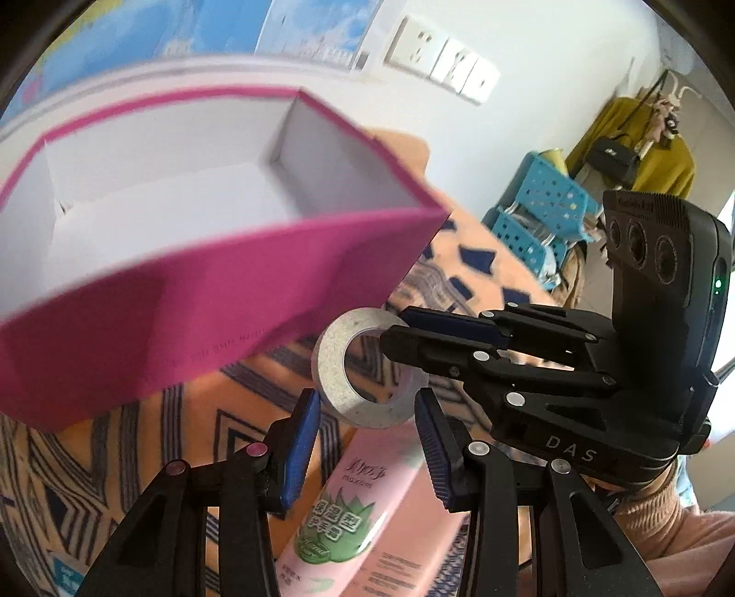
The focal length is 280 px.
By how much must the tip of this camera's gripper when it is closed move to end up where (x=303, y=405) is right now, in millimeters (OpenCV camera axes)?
(-24, -4, -32)

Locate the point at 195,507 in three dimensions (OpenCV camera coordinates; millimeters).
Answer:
(-48, 51, 55)

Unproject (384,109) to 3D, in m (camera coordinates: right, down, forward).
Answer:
(0.024, -0.310, 0.326)

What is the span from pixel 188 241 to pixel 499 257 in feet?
1.192

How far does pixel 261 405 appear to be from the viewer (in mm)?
152

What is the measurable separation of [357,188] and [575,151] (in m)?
1.048

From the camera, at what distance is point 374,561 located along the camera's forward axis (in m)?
0.100

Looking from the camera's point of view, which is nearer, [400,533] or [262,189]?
[400,533]

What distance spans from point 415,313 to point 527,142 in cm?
72.7

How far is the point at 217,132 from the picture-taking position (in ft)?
0.682

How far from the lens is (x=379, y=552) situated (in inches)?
4.13

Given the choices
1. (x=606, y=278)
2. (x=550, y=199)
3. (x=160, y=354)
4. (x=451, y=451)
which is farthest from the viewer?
(x=606, y=278)

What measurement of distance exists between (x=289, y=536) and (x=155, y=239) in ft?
0.770

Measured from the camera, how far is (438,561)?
0.349ft

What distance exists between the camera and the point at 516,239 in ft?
2.371

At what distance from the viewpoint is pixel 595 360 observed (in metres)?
0.096

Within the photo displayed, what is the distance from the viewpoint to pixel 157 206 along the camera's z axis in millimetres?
193

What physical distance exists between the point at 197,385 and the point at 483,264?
323 millimetres

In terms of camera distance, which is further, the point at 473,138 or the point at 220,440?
the point at 473,138

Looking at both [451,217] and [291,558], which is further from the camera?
[451,217]

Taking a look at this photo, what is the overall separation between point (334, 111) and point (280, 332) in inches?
7.63

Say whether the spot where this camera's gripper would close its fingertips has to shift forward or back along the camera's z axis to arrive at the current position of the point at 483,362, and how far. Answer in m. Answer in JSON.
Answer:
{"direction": "back", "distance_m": 0.023}

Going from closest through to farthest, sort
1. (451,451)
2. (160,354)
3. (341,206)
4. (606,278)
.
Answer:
(451,451) → (160,354) → (341,206) → (606,278)

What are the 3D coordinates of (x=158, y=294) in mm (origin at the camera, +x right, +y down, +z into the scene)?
(-73, -10, 78)

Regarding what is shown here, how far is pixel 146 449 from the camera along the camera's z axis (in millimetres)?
108

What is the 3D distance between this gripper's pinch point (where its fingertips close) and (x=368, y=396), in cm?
5.1

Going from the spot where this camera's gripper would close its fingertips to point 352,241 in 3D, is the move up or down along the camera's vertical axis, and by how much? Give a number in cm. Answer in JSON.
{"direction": "up", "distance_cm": 7.1}
